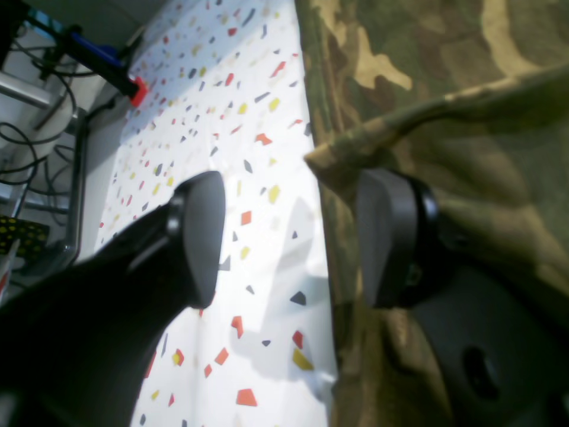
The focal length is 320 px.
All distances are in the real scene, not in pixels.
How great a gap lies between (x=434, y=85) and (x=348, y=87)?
0.165 ft

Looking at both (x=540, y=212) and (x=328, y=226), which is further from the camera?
(x=328, y=226)

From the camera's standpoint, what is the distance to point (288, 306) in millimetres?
161

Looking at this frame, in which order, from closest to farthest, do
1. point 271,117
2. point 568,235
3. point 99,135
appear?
point 568,235, point 271,117, point 99,135

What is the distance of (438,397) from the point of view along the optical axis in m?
0.10

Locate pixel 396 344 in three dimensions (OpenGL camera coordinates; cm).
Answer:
(4.0, -4.7, -11.2)

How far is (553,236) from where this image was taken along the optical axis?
3.70 inches

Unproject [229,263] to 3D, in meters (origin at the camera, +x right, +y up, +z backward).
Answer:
(-0.034, -0.031, -0.202)

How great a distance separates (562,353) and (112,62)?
53.3 cm

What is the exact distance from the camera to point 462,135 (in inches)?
4.76

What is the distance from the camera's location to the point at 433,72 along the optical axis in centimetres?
14.1

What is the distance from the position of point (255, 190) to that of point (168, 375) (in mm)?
131

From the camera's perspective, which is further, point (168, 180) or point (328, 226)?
point (168, 180)

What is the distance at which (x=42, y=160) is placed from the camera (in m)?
0.71

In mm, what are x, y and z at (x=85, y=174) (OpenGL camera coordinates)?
(-306, 60, -509)

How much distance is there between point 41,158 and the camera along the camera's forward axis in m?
0.72

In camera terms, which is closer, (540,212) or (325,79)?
(540,212)

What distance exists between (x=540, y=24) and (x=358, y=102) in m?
0.08

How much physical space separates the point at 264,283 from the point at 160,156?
0.22 meters

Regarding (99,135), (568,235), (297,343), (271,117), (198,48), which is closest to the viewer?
(568,235)

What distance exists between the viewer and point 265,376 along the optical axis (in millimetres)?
156

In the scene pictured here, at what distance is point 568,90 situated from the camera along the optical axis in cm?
10.2

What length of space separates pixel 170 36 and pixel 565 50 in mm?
435
